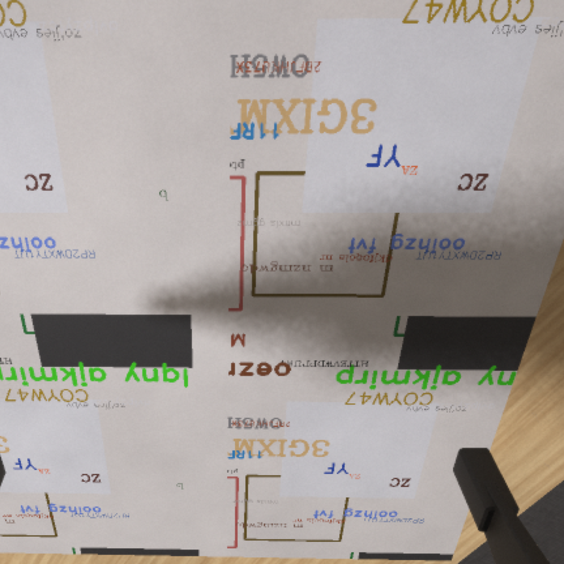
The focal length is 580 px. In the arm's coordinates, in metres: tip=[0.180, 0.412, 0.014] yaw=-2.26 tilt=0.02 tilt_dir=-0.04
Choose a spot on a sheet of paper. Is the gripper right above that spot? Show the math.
Sheet of paper: at (213, 248)
Spot straight below the gripper: (227, 308)
Gap right in the picture ~ -0.004 m
Gap up in the picture ~ 0.021 m
Picture right, in the arm's axes = (cos(yaw), sin(yaw)) = (cos(-2.26), sin(-2.26)) = (-0.636, -0.772)
Picture up, in the arm's axes = (-sin(yaw), cos(yaw)) = (0.772, -0.636)
Move = gap right * picture right + gap up * picture up = -0.004 * (-0.636, -0.772) + 0.021 * (0.772, -0.636) = (0.019, -0.010) m
New position = tip + move = (0.180, 0.412) + (0.019, -0.010) = (0.199, 0.402) m
Length of the move = sqrt(0.019**2 + (-0.010)**2) = 0.021 m
Lined up (within 0.02 m)? 0.021 >= 0.02, so no
